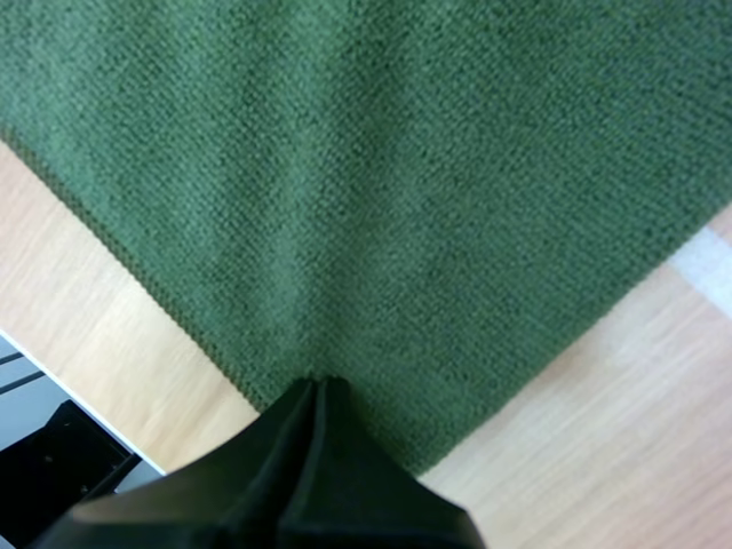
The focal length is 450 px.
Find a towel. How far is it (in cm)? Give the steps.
Location: (400, 170)
Opposite edges: (98, 236), (690, 236)
Apparent size = 690 - 98 = 592 px
True size: about 14.2 cm
Distance from the camera = focal length * true size / apparent size = 450 * 14.2 / 592 = 10.8 cm
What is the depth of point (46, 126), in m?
0.111
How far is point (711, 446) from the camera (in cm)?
11.0
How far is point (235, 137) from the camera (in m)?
0.104
